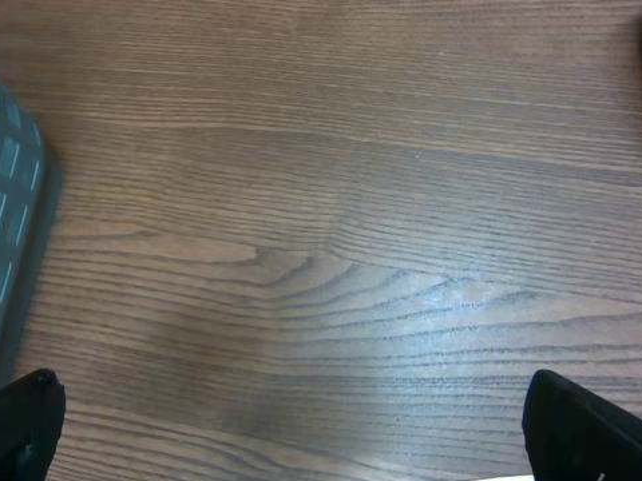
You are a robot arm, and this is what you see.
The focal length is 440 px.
1. Compared with the spot at (507, 341), is the spot at (435, 27) farther from the camera?
Yes
2. Could you estimate how far the spot at (447, 295) is from the camera, in m? Digits only.
0.295
3. Is it the spot at (308, 91) or the spot at (566, 350) that's closer to the camera?
spot at (566, 350)
4. Tell me the distance from the camera to the spot at (397, 95). Use m. Digits only.
0.329
5. What's the distance to the spot at (130, 305) from the camera position, in m? Digits only.
0.293
6. I want to know how far the spot at (130, 305) is from the spot at (308, 91). Use m. Digits only.
0.204
7. How far is it from the spot at (435, 27) over to the spot at (447, 295), in m? Digits only.
0.208
8. Length of the straight line joining the spot at (507, 341) and the spot at (397, 95), in m? Digits only.
0.189
